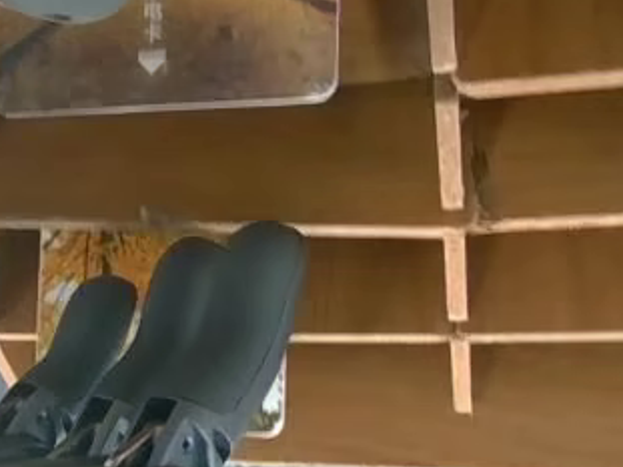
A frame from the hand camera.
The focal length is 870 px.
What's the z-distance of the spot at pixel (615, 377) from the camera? about 190 mm
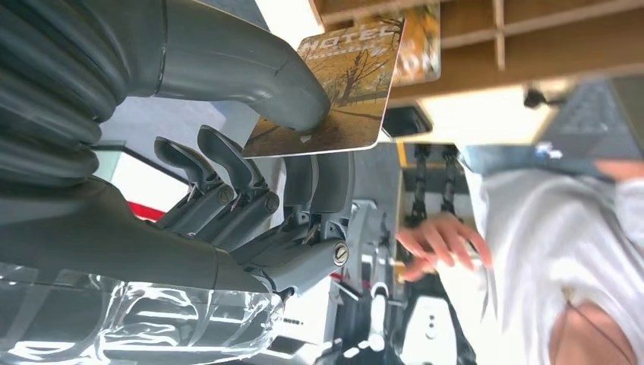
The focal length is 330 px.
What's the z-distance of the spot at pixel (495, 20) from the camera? about 173 mm
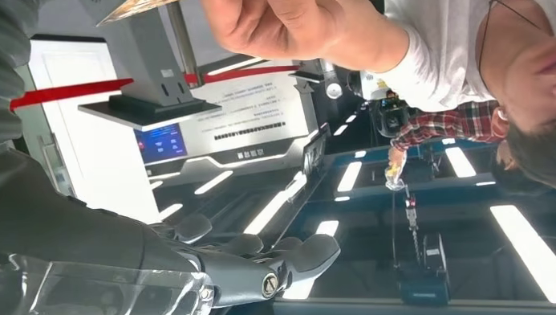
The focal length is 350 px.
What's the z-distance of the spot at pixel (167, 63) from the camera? about 1315 mm
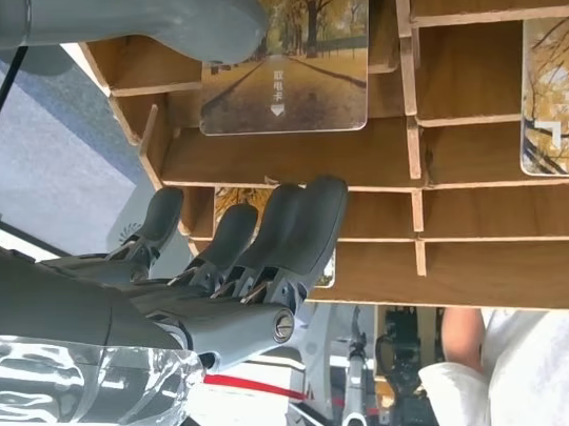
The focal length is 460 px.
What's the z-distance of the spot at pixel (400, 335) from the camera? about 2110 mm
